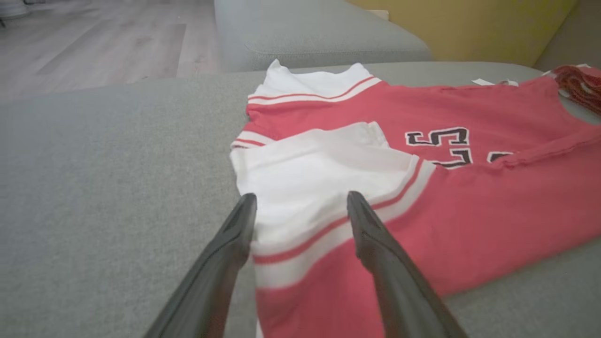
The camera is separated from the white sleeve at (310, 188) by 15.3 centimetres.
The camera is separated from the point at (167, 164) by 17.8 centimetres.
The camera is separated from the point at (71, 318) by 10.7 centimetres.
The camera is separated from the point at (337, 150) by 17.1 centimetres.
The camera is separated from the point at (247, 42) by 54.5 centimetres.
The camera is separated from the point at (429, 127) by 22.3 centimetres.
